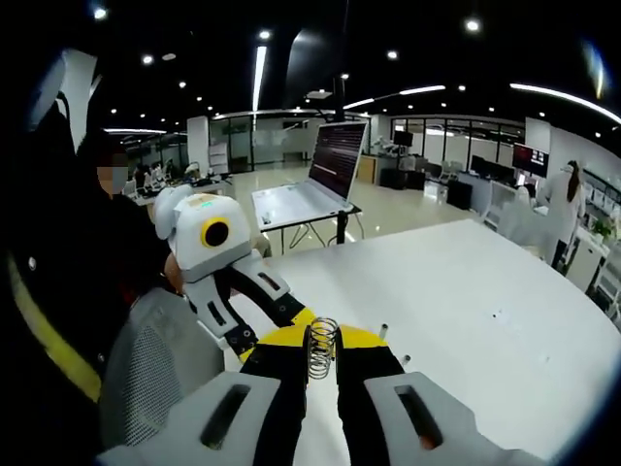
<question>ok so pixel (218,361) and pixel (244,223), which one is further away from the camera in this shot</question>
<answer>pixel (218,361)</answer>
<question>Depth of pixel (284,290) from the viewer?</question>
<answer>around 18.1 cm</answer>
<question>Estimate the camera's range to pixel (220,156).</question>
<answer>around 550.6 cm</answer>
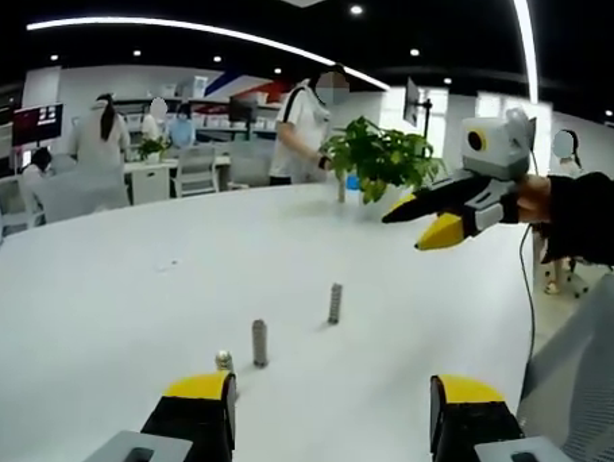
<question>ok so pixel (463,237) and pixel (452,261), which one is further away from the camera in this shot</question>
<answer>pixel (452,261)</answer>
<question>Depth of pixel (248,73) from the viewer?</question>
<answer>around 554.6 cm</answer>
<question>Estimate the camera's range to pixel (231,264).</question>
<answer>around 53.9 cm</answer>
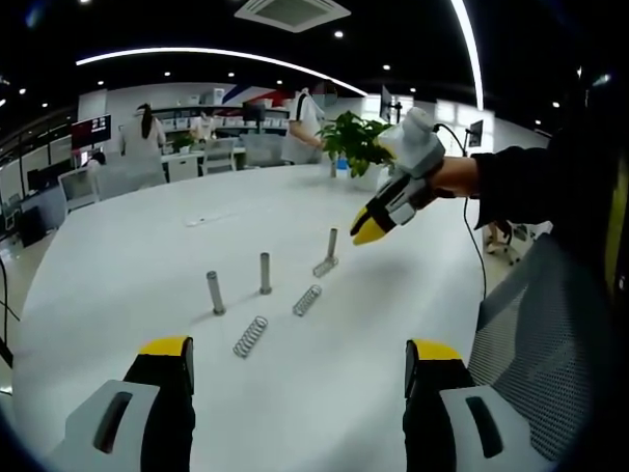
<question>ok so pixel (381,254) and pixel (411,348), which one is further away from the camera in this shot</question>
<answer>pixel (381,254)</answer>
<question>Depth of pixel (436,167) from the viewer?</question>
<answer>around 24.0 cm</answer>
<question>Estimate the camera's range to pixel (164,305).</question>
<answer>around 23.0 cm</answer>
